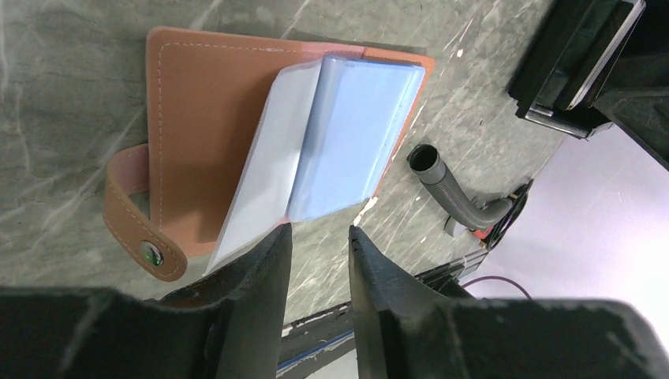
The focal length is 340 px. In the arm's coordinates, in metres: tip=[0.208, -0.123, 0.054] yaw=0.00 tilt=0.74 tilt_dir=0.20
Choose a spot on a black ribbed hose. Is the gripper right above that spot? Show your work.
Black ribbed hose: pixel (477, 219)
Where the gripper would land: (271, 188)
Error right in the image: about 0.228 m
Error up in the image: about -0.163 m
Image right, in the arm's axes = (cos(yaw), sin(yaw)) = (cos(0.00), sin(0.00)) = (1.000, 0.000)
Image up, in the arm's axes = (-sin(yaw), cos(yaw)) = (0.000, 1.000)
Move = error right * image right + error up * image up = 0.228 * (1.000, 0.000) + (-0.163) * (0.000, 1.000) = (0.228, -0.163) m
Target = tip + move = (0.208, -0.123) + (0.228, -0.163) = (0.436, -0.286) m
Distance to move = sqrt(0.228^2 + (-0.163)^2) = 0.280 m
Lined up (within 0.02 m)? 0.280 >= 0.02, so no
